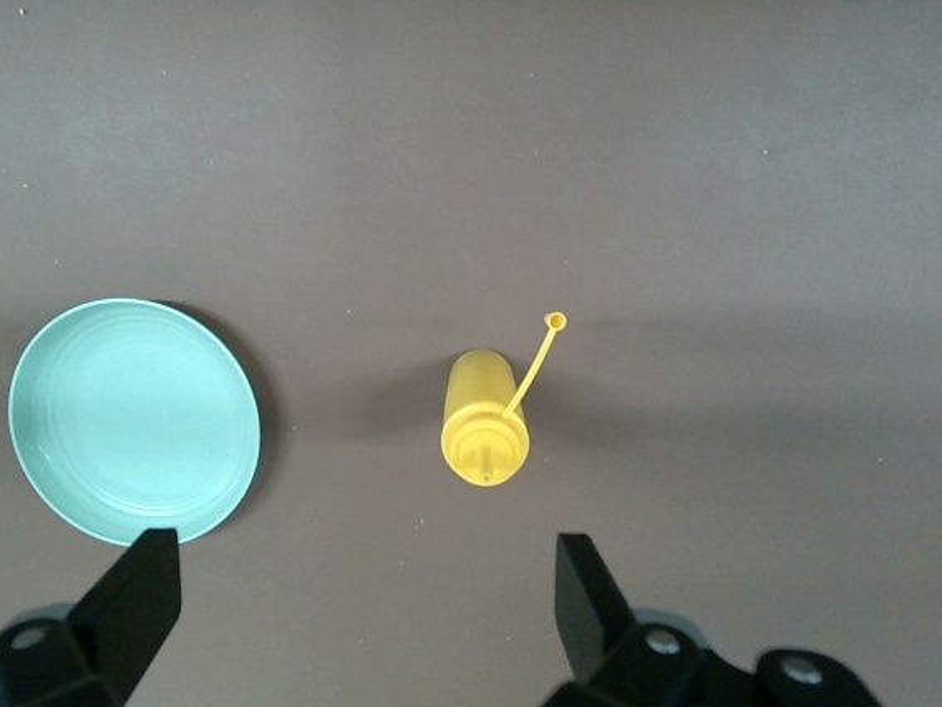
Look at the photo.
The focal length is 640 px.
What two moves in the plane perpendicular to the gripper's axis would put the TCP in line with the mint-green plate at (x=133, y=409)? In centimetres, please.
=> 20.9 centimetres left; 5.5 centimetres down
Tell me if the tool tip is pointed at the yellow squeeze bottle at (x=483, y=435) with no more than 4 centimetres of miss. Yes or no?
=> no
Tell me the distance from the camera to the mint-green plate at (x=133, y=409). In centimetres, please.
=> 50.6 centimetres
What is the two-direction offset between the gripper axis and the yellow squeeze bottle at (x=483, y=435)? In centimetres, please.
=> 4.8 centimetres right; 2.5 centimetres down
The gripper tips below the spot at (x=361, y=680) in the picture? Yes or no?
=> no
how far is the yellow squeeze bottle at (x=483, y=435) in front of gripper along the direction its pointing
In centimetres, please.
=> 17.3 centimetres
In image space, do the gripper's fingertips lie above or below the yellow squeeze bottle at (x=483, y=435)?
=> below
